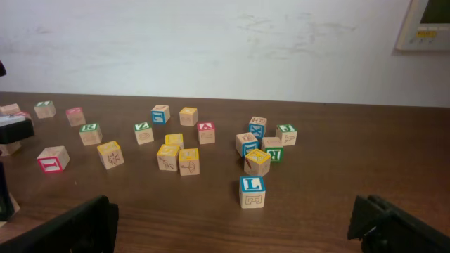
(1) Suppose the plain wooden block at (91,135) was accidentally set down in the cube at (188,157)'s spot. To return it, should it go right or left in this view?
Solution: left
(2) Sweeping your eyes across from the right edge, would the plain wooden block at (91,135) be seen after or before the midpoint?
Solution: after
